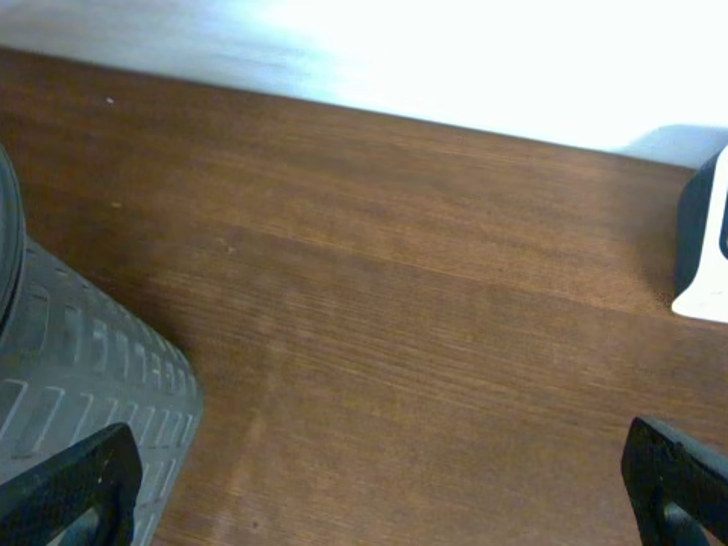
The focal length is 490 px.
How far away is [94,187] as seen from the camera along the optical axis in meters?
0.496

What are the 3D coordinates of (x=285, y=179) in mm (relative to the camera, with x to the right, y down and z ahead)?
(-74, -89, 476)

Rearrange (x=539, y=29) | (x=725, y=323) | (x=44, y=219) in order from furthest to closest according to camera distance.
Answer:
(x=44, y=219) > (x=725, y=323) > (x=539, y=29)

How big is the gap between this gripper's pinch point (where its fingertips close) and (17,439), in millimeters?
167

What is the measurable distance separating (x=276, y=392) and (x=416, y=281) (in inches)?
5.87

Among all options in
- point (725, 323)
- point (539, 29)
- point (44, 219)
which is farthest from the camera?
point (44, 219)

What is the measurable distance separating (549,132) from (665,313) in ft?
0.623

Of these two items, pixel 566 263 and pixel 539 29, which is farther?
pixel 566 263

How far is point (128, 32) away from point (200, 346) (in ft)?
1.062

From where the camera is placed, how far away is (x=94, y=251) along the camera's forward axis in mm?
471

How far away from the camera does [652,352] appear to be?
0.385 meters

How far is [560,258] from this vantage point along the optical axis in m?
0.420

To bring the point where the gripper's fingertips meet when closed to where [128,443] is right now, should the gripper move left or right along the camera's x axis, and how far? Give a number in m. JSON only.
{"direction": "left", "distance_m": 0.048}

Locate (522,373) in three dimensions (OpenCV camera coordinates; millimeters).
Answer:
(128, 81, 390)

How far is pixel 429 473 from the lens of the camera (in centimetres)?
37.3

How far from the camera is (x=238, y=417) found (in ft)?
1.321

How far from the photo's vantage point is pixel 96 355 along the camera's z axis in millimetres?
234

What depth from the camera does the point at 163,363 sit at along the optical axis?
0.318 meters

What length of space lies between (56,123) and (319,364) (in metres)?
0.388

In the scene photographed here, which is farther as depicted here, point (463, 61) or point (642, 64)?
point (463, 61)

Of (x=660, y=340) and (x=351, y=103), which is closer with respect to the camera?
(x=660, y=340)

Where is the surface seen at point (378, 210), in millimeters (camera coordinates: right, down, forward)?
(14, -58, 455)

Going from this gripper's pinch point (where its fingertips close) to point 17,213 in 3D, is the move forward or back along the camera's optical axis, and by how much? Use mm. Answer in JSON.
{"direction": "forward", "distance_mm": 72}

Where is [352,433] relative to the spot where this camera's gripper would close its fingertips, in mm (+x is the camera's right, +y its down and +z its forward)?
(-12, 92, 294)

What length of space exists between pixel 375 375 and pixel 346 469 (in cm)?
7.5

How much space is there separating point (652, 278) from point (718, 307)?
5.3 cm

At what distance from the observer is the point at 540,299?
40.9cm
